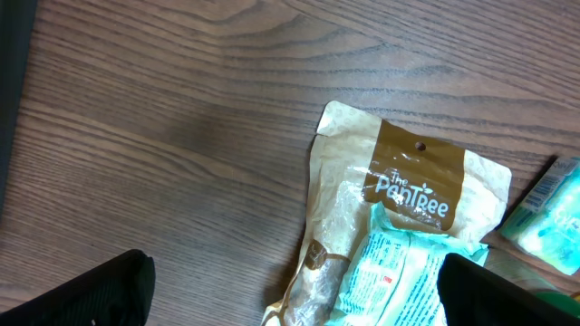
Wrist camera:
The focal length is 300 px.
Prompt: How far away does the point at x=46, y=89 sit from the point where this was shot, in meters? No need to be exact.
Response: Close to 0.22 meters.

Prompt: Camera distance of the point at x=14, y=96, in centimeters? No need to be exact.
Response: The point at x=14, y=96 sits about 22 centimeters away.

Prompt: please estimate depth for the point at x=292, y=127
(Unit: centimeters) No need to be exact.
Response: Depth: 23 centimeters.

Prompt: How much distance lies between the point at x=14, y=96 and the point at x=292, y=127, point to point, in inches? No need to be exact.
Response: Approximately 8 inches.

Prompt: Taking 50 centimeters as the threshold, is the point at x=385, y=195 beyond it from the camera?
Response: no

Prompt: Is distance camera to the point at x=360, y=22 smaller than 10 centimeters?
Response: no

